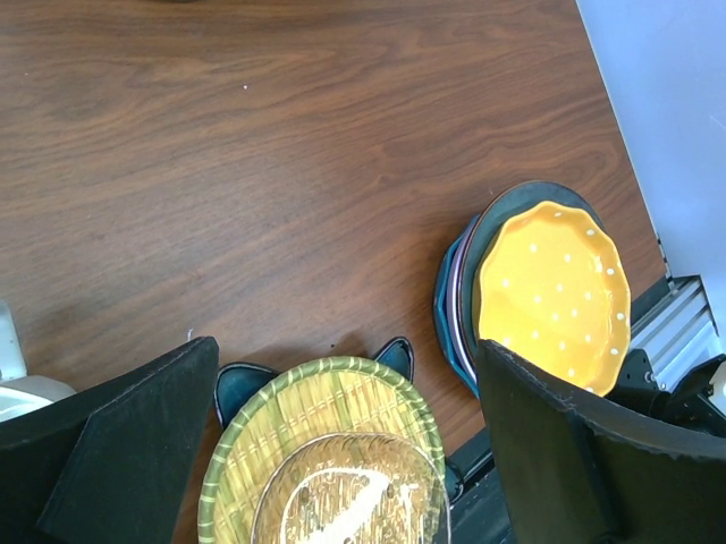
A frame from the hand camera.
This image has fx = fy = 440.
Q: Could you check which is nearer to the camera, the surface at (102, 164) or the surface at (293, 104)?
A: surface at (102, 164)
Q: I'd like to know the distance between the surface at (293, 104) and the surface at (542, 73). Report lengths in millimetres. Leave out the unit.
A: 336
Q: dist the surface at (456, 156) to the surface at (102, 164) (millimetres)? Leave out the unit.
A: 309
